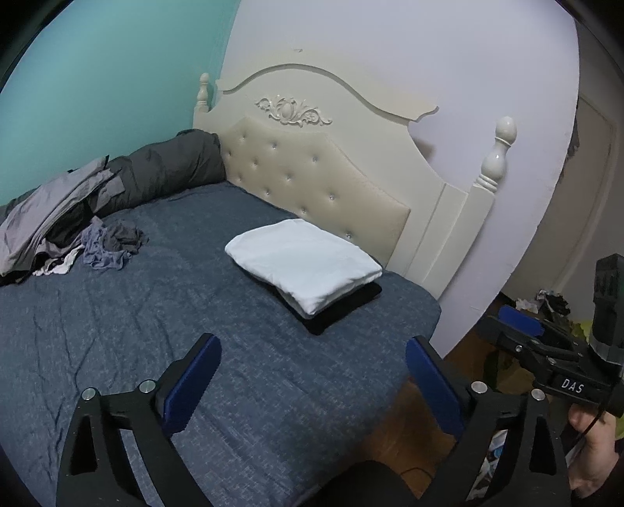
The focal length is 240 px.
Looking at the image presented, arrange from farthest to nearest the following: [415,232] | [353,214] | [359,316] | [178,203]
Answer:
[178,203]
[353,214]
[415,232]
[359,316]

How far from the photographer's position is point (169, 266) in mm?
597

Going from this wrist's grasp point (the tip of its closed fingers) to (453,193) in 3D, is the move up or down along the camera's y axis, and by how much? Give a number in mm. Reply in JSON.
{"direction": "up", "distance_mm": 222}

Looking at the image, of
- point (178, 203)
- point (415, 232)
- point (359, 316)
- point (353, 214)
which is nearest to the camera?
point (359, 316)

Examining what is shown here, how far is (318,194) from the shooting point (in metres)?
0.779

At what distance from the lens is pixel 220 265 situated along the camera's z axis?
643 mm

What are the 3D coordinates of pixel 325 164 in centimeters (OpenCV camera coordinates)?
(4.2, -32.2, 72.2)

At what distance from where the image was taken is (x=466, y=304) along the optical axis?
690 millimetres

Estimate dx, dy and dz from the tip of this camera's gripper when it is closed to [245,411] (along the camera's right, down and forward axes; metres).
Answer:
(-0.114, 0.218, 0.214)

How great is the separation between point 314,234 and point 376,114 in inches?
15.44

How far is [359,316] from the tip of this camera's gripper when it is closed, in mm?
449

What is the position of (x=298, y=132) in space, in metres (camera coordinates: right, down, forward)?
(-0.048, -0.459, 0.741)

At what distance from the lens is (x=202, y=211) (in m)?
0.848

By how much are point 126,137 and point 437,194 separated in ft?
4.623

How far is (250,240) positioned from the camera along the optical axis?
24.16 inches

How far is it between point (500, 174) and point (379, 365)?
53.9cm

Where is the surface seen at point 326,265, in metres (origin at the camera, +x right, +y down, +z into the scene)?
(0.030, 0.001, 0.516)

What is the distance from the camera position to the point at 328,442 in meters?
0.320

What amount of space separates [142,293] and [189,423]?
1.185 feet

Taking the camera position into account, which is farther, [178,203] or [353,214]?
[178,203]

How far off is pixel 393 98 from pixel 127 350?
884mm

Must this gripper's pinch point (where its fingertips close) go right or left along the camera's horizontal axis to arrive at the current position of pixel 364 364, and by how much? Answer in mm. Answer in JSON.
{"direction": "right", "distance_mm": 107}

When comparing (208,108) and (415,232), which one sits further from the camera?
(208,108)

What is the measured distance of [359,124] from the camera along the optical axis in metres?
0.607

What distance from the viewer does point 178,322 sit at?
0.469m

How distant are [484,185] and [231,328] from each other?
0.689 meters
